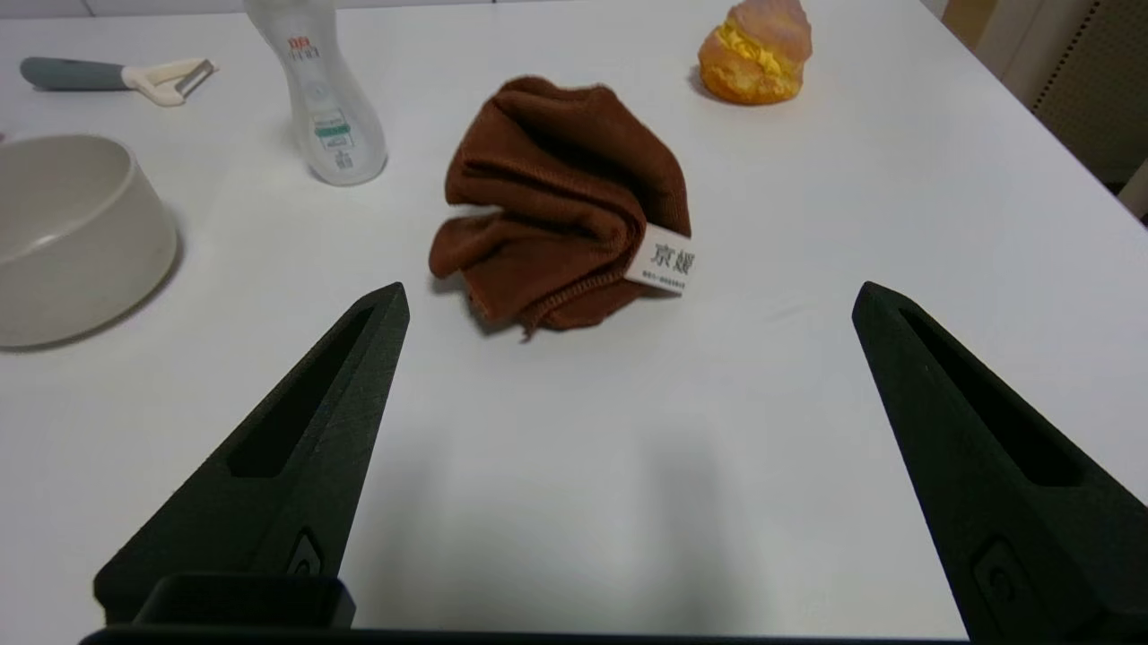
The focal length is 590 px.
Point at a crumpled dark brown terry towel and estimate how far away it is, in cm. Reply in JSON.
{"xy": [561, 206], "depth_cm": 24.9}
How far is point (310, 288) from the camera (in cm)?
30.1
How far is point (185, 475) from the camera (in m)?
0.23
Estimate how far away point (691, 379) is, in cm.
25.5
